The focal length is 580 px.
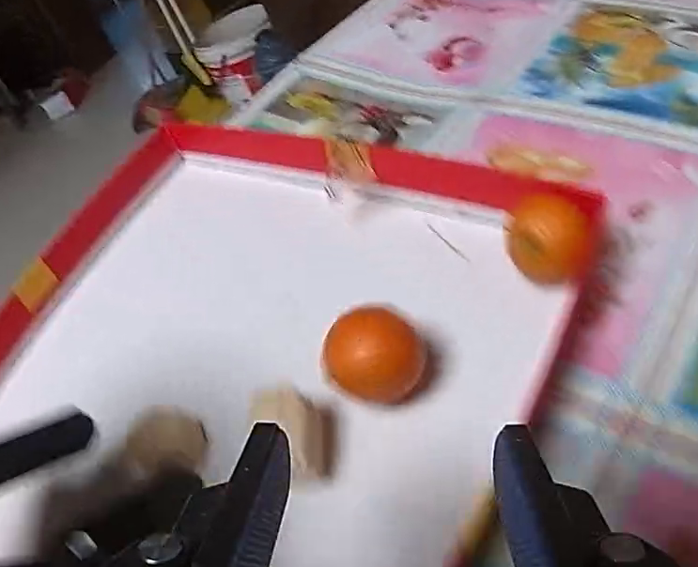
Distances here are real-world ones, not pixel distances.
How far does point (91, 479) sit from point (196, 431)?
2.38 inches

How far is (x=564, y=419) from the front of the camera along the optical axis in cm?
17.7

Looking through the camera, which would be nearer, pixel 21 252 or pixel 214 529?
pixel 214 529

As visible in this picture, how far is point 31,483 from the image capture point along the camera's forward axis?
8.88 inches

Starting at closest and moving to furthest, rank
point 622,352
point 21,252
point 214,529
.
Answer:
point 214,529 → point 622,352 → point 21,252

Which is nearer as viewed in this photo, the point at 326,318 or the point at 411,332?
the point at 411,332

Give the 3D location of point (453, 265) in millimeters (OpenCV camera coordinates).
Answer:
(42, -7, 229)

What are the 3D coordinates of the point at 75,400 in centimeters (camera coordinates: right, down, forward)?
(-12.9, 5.4, 24.7)

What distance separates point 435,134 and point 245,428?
181 mm

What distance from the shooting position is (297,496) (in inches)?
7.28

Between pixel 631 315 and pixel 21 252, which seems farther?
pixel 21 252

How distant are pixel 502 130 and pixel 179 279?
178mm

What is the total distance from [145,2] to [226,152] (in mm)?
2005

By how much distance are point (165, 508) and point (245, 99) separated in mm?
1854

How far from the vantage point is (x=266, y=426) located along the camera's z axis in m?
0.117

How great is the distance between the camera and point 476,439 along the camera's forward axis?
180 mm

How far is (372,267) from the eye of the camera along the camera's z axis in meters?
0.241

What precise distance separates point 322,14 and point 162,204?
1384 millimetres

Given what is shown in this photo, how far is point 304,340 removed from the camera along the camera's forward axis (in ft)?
0.745

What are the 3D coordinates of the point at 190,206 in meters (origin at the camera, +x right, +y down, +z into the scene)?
(-0.088, -0.043, 0.311)

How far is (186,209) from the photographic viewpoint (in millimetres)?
310

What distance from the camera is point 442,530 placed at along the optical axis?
16.4cm

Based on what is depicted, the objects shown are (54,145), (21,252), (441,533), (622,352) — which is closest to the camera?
(441,533)
